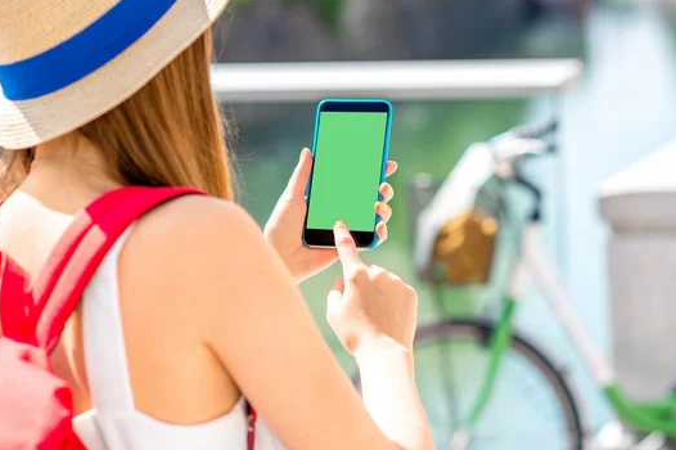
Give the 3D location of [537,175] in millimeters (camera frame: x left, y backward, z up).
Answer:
(-544, -3925, 135)

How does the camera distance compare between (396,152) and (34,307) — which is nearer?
(34,307)

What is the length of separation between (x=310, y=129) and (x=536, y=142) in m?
0.57

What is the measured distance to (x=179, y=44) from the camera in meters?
1.29

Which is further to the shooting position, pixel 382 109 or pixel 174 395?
pixel 382 109

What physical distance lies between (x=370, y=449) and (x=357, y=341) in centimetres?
14

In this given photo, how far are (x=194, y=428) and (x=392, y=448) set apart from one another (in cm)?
19

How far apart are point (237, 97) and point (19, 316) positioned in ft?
9.27

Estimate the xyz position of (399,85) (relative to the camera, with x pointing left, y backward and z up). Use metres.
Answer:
(-0.17, -3.93, 0.38)

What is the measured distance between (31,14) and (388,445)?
1.64 ft

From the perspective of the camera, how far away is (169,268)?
1.21 m

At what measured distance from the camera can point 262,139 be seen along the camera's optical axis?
402cm

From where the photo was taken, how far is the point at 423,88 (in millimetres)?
3946

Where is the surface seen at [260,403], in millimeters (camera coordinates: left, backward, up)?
(68, -1258, -155)

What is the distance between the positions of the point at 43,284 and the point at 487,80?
277 centimetres

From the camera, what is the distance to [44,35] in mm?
1278

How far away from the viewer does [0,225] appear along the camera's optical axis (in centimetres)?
135

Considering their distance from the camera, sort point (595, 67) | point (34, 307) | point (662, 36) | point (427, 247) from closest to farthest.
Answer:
point (34, 307) < point (427, 247) < point (595, 67) < point (662, 36)

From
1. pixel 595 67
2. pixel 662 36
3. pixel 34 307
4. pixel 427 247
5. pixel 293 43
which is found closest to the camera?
pixel 34 307

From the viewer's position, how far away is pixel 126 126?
1.31 metres

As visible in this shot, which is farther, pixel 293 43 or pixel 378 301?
pixel 293 43

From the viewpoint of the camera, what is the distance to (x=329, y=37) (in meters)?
25.5

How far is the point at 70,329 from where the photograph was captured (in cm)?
123
